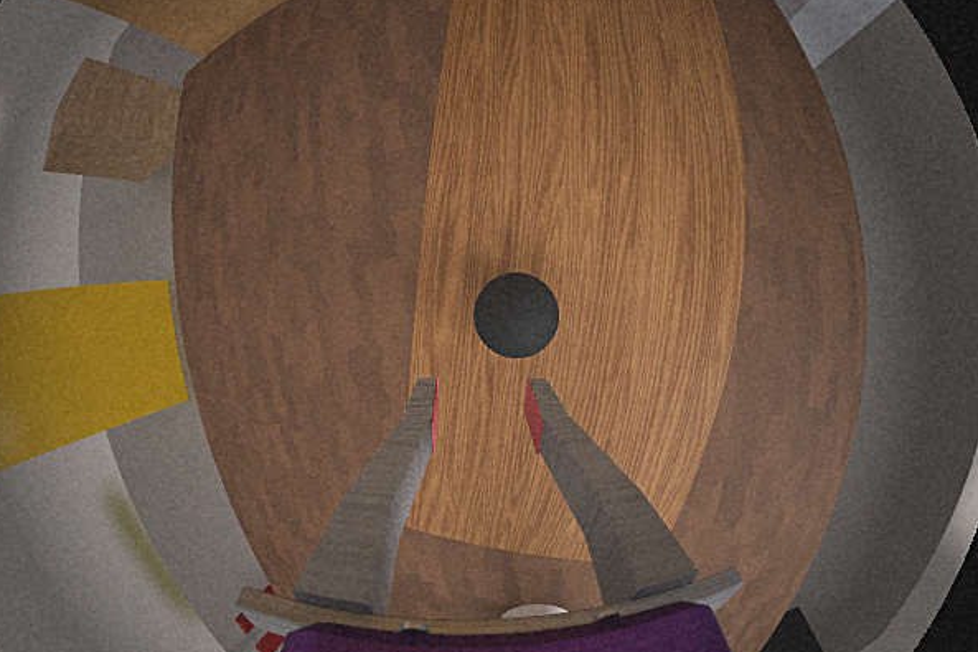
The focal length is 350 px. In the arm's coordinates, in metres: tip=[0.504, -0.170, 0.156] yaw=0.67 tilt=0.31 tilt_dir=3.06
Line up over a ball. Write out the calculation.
Ball: at (517, 316)
Spot straight below the gripper: (502, 356)
Offset right in the image ≈ 0.010 m
Offset up in the image ≈ 0.028 m
Image right, in the arm's axes = (cos(yaw), sin(yaw)) = (cos(0.67), sin(0.67)) = (0.784, 0.621)
Image up, in the arm's axes = (-sin(yaw), cos(yaw)) = (-0.621, 0.784)
Move = offset right * image right + offset up * image up = 0.010 * (0.784, 0.621) + 0.028 * (-0.621, 0.784) = (-0.010, 0.028) m
New position = tip + move = (0.504, -0.170) + (-0.010, 0.028) = (0.494, -0.142) m
Distance to move = sqrt((-0.010)^2 + 0.028^2) = 0.030 m
Lined up already (within 0.02 m)? 0.030 >= 0.02, so no
